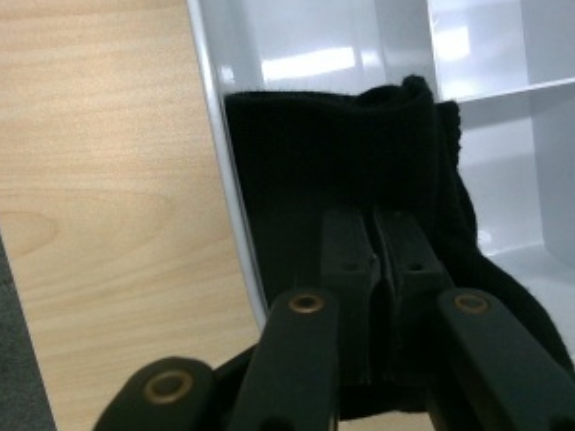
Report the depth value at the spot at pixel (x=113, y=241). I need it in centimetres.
18.0

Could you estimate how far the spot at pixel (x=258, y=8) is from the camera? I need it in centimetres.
16.3

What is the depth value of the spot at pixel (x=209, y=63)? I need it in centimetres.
9.3

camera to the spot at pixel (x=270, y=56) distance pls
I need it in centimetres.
16.6

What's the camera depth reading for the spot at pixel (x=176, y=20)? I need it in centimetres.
16.5

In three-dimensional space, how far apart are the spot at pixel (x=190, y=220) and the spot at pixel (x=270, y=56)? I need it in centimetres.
7.5

